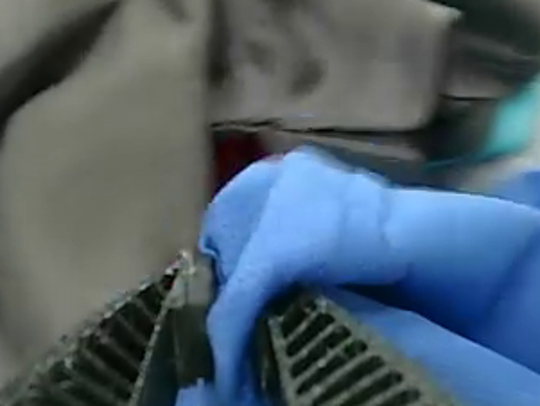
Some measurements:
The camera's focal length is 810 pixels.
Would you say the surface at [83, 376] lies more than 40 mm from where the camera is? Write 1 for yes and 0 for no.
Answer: 1
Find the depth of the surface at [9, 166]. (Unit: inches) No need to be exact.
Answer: 8
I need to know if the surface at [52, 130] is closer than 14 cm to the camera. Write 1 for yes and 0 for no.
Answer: 0
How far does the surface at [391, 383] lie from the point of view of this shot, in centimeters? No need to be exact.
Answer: 10
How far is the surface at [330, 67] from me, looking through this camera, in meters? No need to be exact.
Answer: 0.19
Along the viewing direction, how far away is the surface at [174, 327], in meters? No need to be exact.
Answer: 0.12
